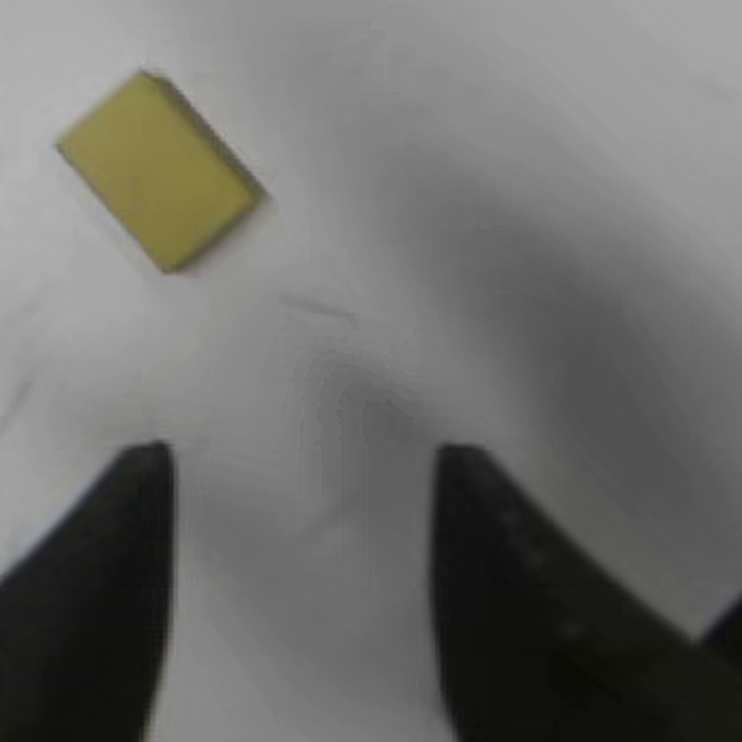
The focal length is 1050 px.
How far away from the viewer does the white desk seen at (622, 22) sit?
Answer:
Roughly 19.5 cm.
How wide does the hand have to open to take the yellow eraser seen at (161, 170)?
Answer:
Roughly 3.2 cm.
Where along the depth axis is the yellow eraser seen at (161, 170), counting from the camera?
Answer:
Roughly 18.5 cm.
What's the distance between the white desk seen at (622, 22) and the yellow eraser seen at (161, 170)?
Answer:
Roughly 8.9 cm.
